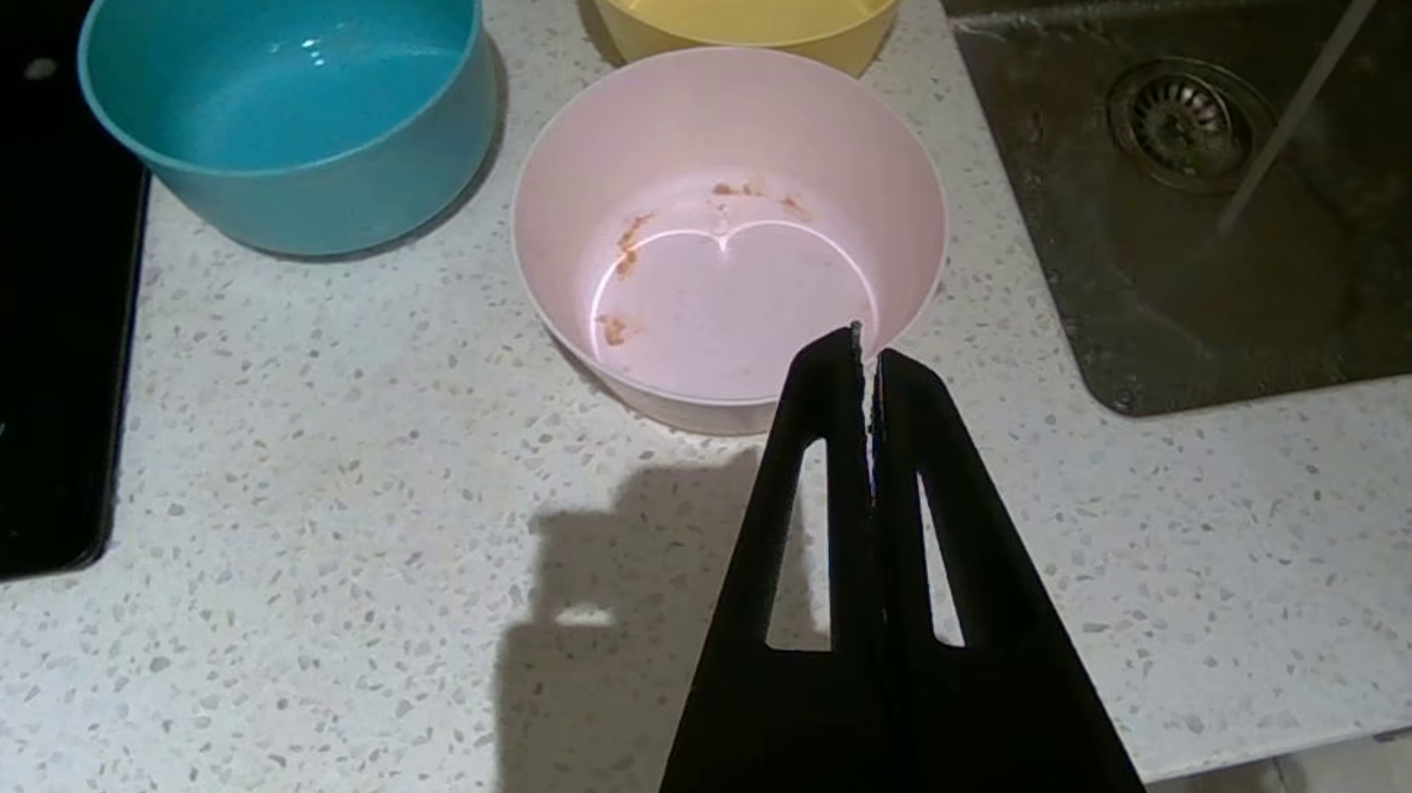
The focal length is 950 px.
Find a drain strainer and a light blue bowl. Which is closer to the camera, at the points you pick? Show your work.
Drain strainer: pixel (1188, 112), depth ≈ 65.8 cm
Light blue bowl: pixel (286, 69), depth ≈ 33.2 cm
Depths: 33.2 < 65.8
Answer: light blue bowl
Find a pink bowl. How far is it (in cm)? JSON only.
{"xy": [727, 188], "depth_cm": 31.9}
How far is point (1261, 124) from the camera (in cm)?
65.7
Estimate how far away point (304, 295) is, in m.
0.302
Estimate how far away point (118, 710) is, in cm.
25.1
